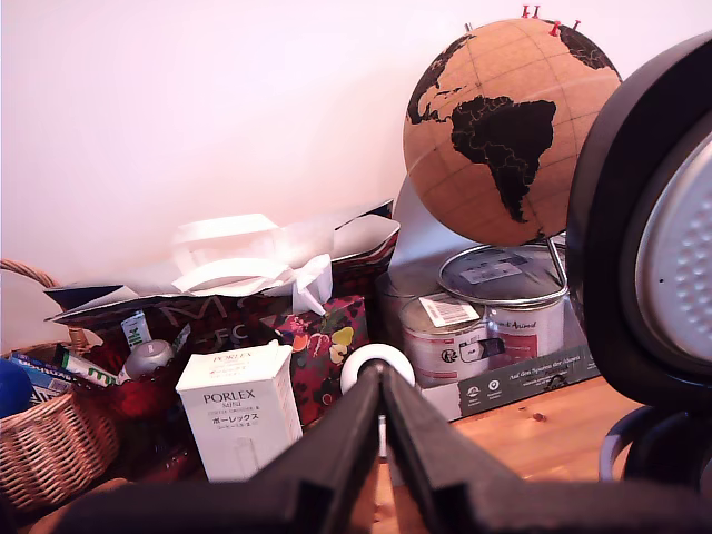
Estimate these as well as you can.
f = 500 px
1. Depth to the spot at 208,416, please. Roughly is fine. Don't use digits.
Three hundred ninety-five millimetres.
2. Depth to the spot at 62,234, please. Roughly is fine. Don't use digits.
Six hundred thirty-seven millimetres.
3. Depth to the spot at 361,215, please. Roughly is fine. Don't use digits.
Five hundred fifty-six millimetres.
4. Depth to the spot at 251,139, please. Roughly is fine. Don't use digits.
Six hundred thirty-four millimetres.
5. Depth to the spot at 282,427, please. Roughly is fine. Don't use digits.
Four hundred two millimetres.
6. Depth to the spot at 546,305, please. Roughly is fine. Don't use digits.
Four hundred eighty-five millimetres.
